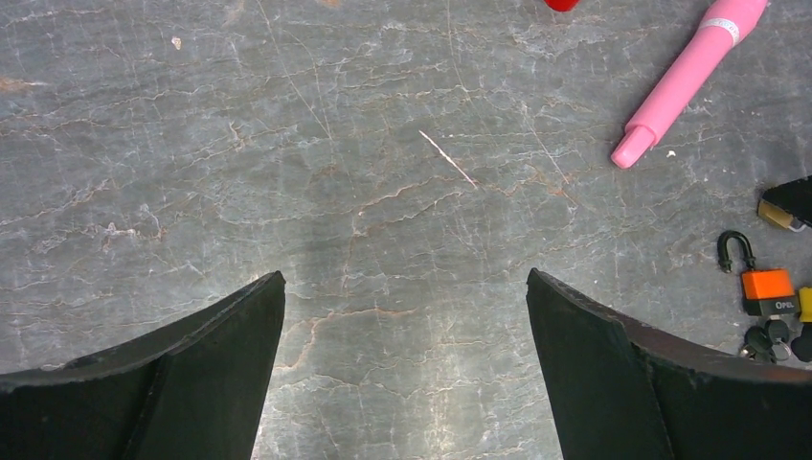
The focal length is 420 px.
What is the current distance between the fingertips and the pink marker at [697, 61]? 397 millimetres
